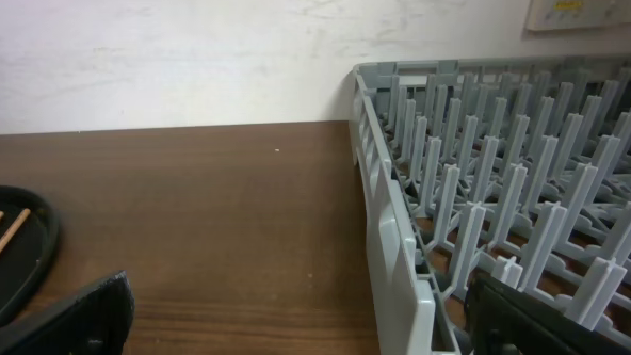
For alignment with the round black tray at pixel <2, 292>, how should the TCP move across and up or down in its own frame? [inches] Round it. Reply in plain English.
To center the round black tray at pixel <2, 292> on the tool axis, the gripper moves 10 inches left and 7 inches down.

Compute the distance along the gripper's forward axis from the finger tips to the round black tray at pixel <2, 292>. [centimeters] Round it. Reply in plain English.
The gripper's remaining advance to be level with the round black tray at pixel <2, 292> is 16 centimeters.

